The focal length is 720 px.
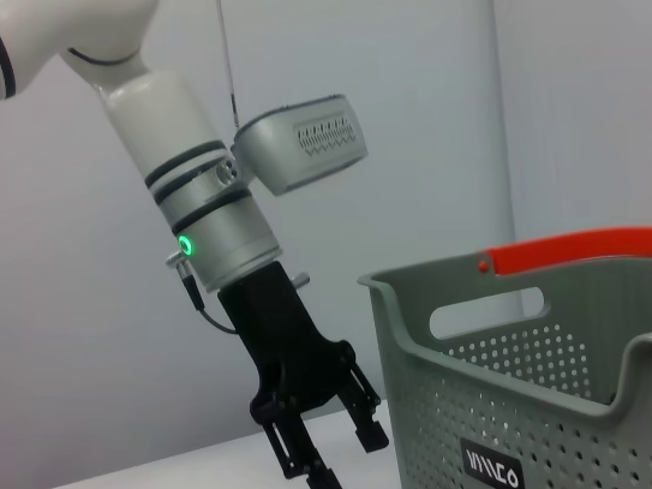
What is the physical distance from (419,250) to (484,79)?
0.743ft

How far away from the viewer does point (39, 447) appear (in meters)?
0.849

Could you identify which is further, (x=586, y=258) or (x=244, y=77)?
(x=244, y=77)

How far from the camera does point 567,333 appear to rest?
0.605m

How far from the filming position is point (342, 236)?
2.937ft

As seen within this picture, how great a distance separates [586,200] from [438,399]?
1.401 feet

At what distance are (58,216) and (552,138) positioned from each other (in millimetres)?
558

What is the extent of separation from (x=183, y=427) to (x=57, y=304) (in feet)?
0.676

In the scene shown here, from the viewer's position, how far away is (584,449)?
1.011ft

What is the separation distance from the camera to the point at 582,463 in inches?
12.25

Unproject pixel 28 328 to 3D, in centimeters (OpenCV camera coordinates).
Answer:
(-33.4, 9.5, 83.3)

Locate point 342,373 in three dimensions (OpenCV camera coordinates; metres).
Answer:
(0.012, 0.091, 0.512)

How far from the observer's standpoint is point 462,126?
0.908 metres

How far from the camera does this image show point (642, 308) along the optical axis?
58.9 cm

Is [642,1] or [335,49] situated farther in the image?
[335,49]

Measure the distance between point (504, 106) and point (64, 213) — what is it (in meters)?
0.535

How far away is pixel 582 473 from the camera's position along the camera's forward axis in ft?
1.025

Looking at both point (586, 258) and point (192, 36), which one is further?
point (192, 36)

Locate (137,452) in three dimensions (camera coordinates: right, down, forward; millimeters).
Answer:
(-224, 247, 873)

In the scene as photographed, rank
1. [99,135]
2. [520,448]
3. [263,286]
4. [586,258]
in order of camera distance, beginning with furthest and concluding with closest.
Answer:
[99,135]
[586,258]
[263,286]
[520,448]

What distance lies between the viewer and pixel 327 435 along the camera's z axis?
736 millimetres

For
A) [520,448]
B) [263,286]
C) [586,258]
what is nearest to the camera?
[520,448]

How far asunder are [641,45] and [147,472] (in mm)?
610
